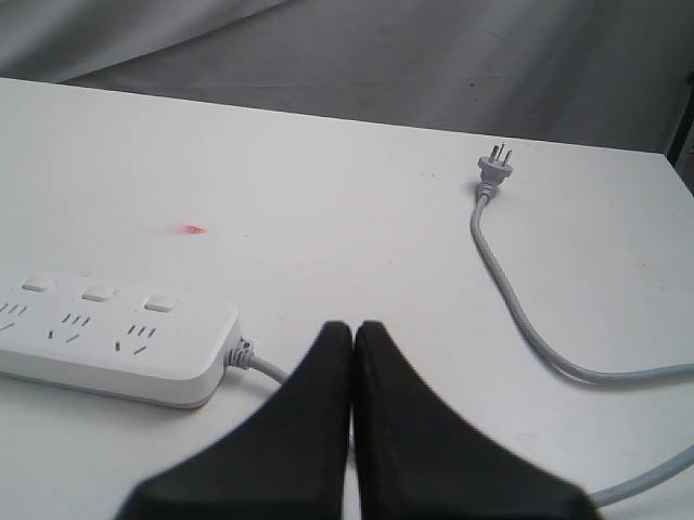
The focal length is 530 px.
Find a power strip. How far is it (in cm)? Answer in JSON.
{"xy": [104, 336], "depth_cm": 30.7}
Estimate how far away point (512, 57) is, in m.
1.130
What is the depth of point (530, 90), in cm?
116.3
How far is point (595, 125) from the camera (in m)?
1.186
